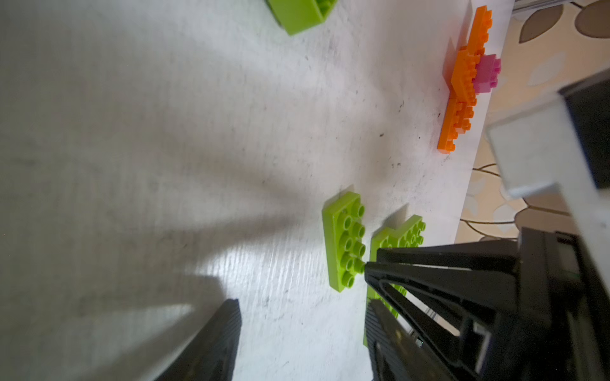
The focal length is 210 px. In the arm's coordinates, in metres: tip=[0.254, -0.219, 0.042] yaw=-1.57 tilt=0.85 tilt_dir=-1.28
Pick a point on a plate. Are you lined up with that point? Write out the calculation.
Plate: at (345, 240)
Spot straight below the gripper: (265, 282)
Error right in the image ≈ 0.055 m
Error up in the image ≈ 0.007 m
Image right, in the arm's axes = (cos(yaw), sin(yaw)) = (cos(-1.57), sin(-1.57)) = (0.001, -1.000)
Image up, in the arm's axes = (-sin(yaw), cos(yaw)) = (1.000, 0.001)
Move = error right × image right + error up × image up = 0.055 × (0.001, -1.000) + 0.007 × (1.000, 0.001) = (0.007, -0.055) m
New position = tip + move = (0.254, -0.219) + (0.007, -0.055) = (0.261, -0.274) m
Length of the move = √(0.007² + (-0.055)²) = 0.055 m
Lined up (within 0.02 m)? 0.055 ≥ 0.02, so no
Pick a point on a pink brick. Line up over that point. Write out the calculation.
Pink brick: at (488, 72)
Spot straight below the gripper: (265, 282)
Error right in the image ≈ 0.301 m
Error up in the image ≈ 0.138 m
Image right, in the arm's axes = (cos(yaw), sin(yaw)) = (cos(-1.57), sin(-1.57)) = (0.001, -1.000)
Image up, in the arm's axes = (-sin(yaw), cos(yaw)) = (1.000, 0.001)
Move = error right × image right + error up × image up = 0.301 × (0.001, -1.000) + 0.138 × (1.000, 0.001) = (0.138, -0.301) m
New position = tip + move = (0.254, -0.219) + (0.138, -0.301) = (0.392, -0.520) m
Length of the move = √(0.138² + (-0.301)²) = 0.331 m
Lined up before the move (within 0.02 m)? 0.331 ≥ 0.02, so no
